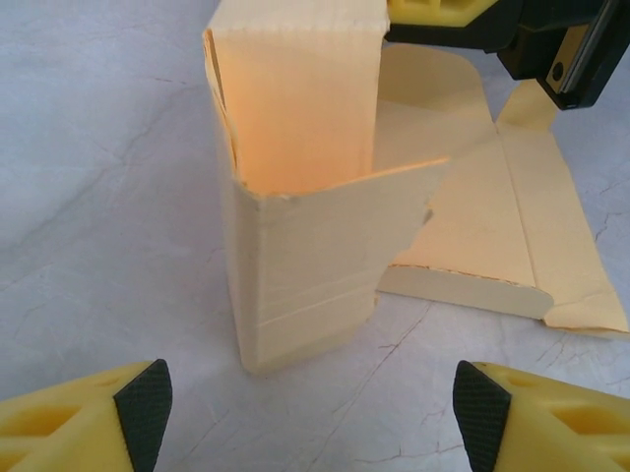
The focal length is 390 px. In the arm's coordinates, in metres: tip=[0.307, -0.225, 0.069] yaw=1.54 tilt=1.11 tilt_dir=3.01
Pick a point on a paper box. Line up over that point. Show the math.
Paper box: pixel (295, 226)
Spot straight below the gripper: (284, 426)
Error right in the picture ≈ -0.009 m (measured parallel to the ground, though from here the point appears right of the landing spot)
Error up in the picture ≈ 0.024 m
Picture right, in the arm's axes = (cos(yaw), sin(yaw)) = (cos(1.54), sin(1.54)) = (0.031, 1.000)
Picture up, in the arm's axes = (-sin(yaw), cos(yaw)) = (-1.000, 0.031)
Move = error right × picture right + error up × picture up = -0.009 × (0.031, 1.000) + 0.024 × (-1.000, 0.031) = (-0.024, -0.008) m
Target = tip + move = (0.307, -0.225) + (-0.024, -0.008) = (0.283, -0.233) m
Length of the move = √((-0.024)² + (-0.008)²) = 0.025 m
Lined up before the move (within 0.02 m)? 0.025 ≥ 0.02, so no
